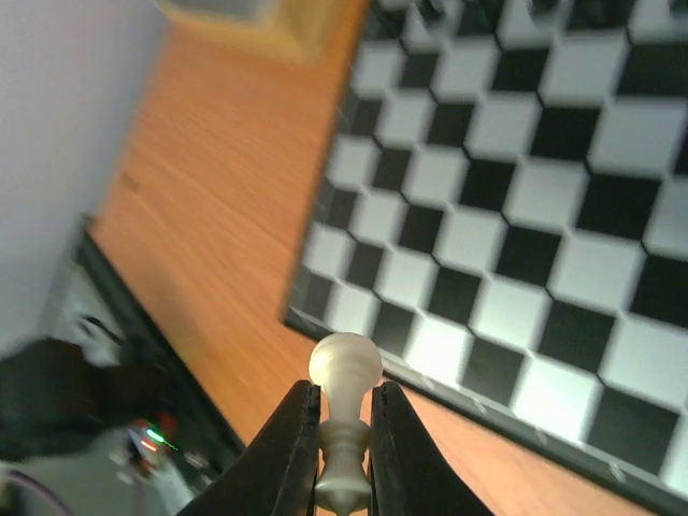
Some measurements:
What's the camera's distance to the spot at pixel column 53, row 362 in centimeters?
about 32.3 centimeters
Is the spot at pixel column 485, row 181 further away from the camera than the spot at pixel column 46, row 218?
no
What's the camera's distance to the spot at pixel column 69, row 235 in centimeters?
about 58.4 centimeters
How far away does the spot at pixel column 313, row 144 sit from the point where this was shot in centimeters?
about 33.0 centimeters
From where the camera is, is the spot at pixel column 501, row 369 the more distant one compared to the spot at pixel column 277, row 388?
no
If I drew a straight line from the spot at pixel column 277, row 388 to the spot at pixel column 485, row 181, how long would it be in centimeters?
about 21.7 centimeters
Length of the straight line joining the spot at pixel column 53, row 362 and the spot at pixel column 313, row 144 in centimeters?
about 26.4 centimeters
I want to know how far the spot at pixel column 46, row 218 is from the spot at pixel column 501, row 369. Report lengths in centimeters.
about 59.4 centimeters
